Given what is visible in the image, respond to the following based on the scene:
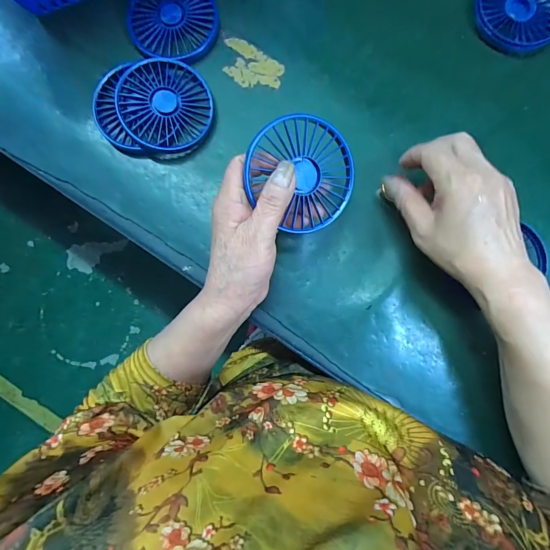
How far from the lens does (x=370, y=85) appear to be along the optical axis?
34.2 cm

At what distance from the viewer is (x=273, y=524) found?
0.572 feet

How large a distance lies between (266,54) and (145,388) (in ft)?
1.10

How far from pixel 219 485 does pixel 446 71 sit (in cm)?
39.9

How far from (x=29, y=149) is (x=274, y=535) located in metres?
0.39

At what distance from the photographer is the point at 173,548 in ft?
0.52

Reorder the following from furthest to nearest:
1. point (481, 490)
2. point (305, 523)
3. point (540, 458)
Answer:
point (540, 458) → point (481, 490) → point (305, 523)

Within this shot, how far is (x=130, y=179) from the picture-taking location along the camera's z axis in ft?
1.12

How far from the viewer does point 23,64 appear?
356mm

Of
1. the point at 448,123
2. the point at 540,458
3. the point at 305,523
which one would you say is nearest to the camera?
the point at 305,523

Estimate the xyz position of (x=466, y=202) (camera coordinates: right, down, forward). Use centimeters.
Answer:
(13.4, -5.1, 24.2)

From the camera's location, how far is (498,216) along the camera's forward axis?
0.24m

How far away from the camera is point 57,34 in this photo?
35.8 cm

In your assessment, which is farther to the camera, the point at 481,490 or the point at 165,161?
the point at 165,161

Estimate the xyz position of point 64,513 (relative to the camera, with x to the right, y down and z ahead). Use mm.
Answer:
(-104, 118, 170)

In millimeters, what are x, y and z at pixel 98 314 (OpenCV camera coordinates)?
(-533, 119, 1041)

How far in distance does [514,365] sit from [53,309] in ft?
3.71

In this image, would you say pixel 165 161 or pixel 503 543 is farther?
pixel 165 161

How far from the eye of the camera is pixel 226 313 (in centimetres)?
26.2

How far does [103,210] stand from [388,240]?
0.28 meters

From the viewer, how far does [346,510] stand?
18.4 centimetres

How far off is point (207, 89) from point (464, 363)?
0.36 m

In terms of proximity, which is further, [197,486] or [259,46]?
[259,46]
